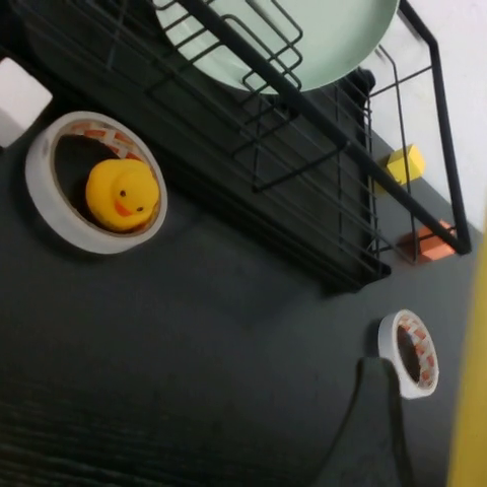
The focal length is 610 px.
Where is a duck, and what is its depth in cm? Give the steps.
Location: (123, 192)
Edge pixels: (122, 159), (122, 231)
Apparent span = 231 − 159 = 72 px
Actual span ≈ 4.8 cm
Depth = focal length × actual span ÷ apparent span = 610 × 4.8 ÷ 72 = 40.7 cm
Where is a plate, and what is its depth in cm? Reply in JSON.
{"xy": [319, 38], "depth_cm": 52.5}
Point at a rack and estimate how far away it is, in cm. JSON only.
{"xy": [283, 164], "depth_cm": 57.7}
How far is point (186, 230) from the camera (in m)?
0.47
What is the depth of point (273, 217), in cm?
53.1
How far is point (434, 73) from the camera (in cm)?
74.1
